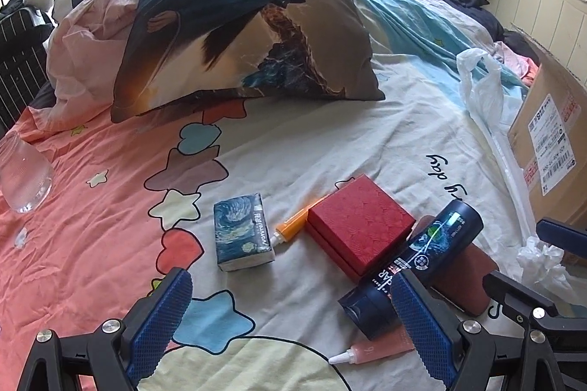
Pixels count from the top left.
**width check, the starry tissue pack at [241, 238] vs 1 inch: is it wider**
yes

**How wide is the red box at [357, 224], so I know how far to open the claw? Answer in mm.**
around 73 millimetres

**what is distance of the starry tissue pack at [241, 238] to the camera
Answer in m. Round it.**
around 0.21 metres

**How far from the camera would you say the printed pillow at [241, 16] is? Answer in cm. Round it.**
around 26 centimetres

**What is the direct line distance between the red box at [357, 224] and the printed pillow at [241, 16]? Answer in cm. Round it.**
around 27 centimetres

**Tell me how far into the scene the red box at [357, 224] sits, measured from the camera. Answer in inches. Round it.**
around 8 inches

